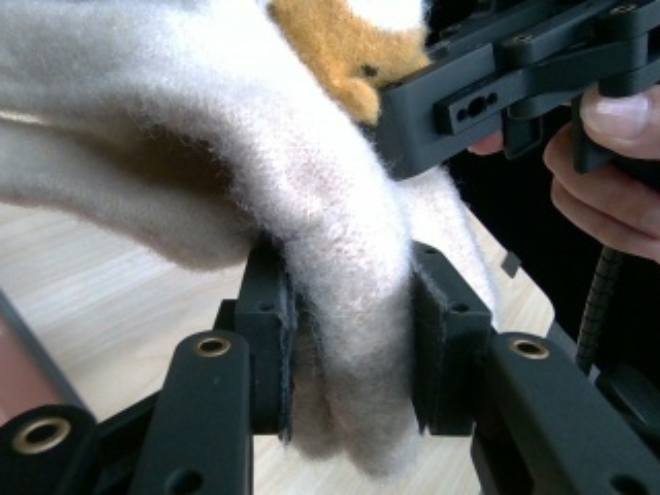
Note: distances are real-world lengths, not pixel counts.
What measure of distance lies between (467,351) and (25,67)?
9.4cm

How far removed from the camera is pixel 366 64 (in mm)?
111

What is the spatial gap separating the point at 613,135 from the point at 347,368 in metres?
0.103

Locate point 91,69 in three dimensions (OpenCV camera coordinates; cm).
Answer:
(-4.3, -3.2, 7.7)

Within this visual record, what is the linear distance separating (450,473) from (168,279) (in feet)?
0.884

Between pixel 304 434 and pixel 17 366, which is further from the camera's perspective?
pixel 17 366

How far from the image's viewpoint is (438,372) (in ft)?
0.249

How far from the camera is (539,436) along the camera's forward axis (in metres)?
0.053

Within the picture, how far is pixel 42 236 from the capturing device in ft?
0.936

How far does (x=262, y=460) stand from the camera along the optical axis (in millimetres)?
287

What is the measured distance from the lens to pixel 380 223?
0.087 m

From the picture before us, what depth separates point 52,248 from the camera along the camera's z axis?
0.285m

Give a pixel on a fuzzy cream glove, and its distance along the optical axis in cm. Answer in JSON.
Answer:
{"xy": [279, 186], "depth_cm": 8.0}

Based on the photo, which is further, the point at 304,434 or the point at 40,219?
the point at 40,219

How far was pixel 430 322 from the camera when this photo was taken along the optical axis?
8.0 cm

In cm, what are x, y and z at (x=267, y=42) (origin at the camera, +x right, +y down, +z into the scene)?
(-1.2, -3.8, 8.3)

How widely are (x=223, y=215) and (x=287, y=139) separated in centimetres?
2.3

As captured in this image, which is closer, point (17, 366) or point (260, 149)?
point (260, 149)
